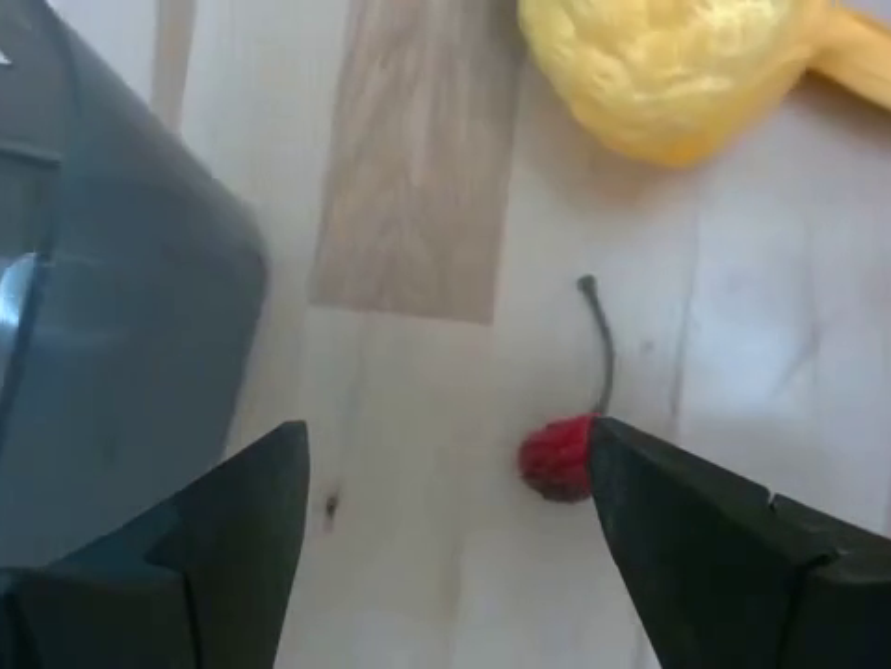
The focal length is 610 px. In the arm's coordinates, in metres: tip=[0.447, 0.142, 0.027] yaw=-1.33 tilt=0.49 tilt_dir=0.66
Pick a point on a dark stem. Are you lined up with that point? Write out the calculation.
Dark stem: at (585, 285)
Where the gripper would land: (467, 428)
Gap right in the image: about 0.028 m
Gap up in the image: about 0.033 m
Image right, in the arm's axes = (cos(yaw), sin(yaw)) = (cos(-1.33), sin(-1.33)) = (0.238, -0.971)
Image up, in the arm's axes = (-sin(yaw), cos(yaw)) = (0.971, 0.238)
Move = gap right * image right + gap up * image up = 0.028 * (0.238, -0.971) + 0.033 * (0.971, 0.238) = (0.039, -0.019) m
Target = tip + move = (0.447, 0.142) + (0.039, -0.019) = (0.486, 0.123) m
Distance to move = sqrt(0.039^2 + (-0.019)^2) = 0.043 m
Lined up (within 0.02 m)? 0.043 >= 0.02, so no
